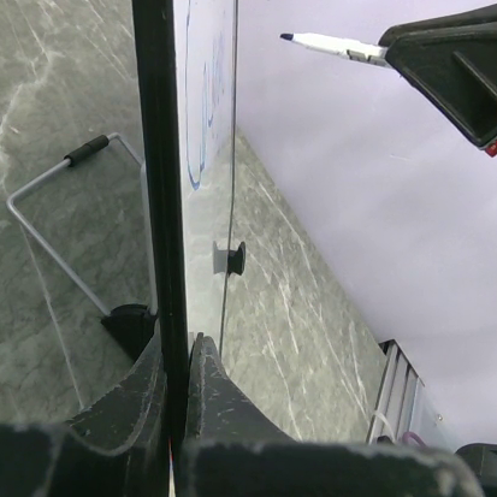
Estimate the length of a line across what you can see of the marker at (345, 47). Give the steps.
Physical size ~ 5.5 cm
Edges: (287, 33), (384, 57)
Size in pixels = sqrt((384 - 287)**2 + (57 - 33)**2) = 100 px
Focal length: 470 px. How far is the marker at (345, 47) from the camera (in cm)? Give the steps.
Depth = focal length * physical size / size in pixels = 470 * 5.5 / 100 = 25.9 cm
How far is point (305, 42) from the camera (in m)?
0.259
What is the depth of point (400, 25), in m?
0.260
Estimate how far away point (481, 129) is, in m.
0.272
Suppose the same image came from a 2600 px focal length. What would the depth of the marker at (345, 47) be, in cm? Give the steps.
Depth = focal length * physical size / size in pixels = 2600 * 5.5 / 100 = 143.0 cm
